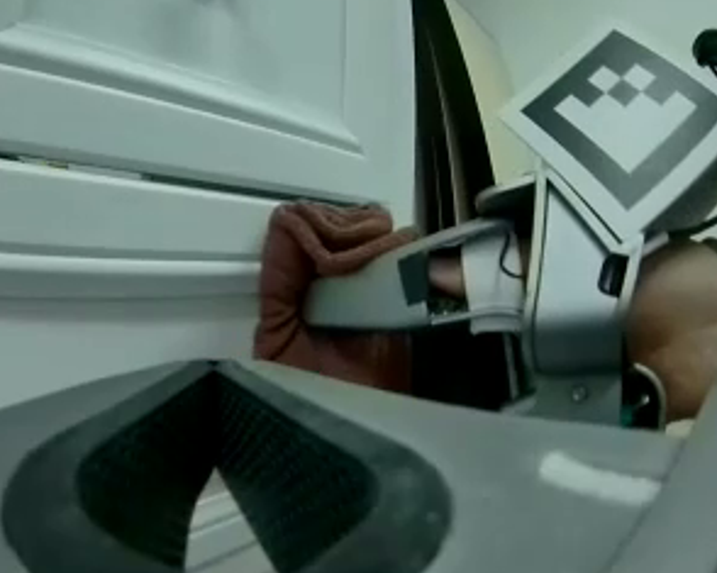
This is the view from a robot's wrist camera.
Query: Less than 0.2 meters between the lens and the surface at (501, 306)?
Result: yes
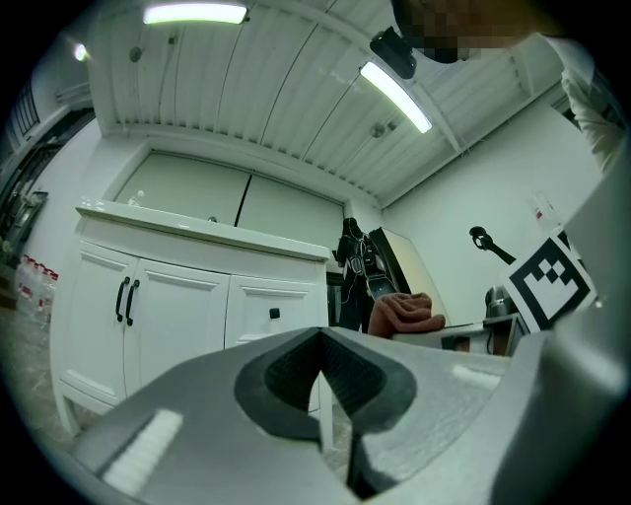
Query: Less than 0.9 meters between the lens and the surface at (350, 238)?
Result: no
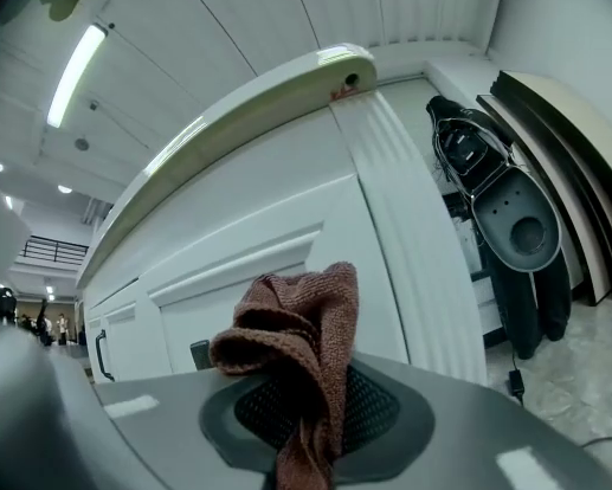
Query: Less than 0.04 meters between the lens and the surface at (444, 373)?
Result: no
